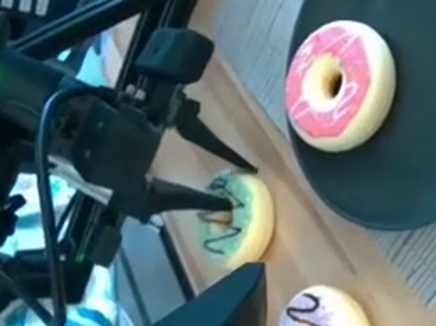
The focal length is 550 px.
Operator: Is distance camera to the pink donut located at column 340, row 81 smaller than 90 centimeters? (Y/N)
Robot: Y
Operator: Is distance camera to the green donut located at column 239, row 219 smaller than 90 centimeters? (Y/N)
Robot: Y
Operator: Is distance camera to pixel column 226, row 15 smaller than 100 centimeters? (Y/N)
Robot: Y
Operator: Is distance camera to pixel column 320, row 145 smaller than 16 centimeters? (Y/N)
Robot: N
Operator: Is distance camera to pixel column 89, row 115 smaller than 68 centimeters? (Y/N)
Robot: Y
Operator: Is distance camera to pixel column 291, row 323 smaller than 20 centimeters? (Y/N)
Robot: N
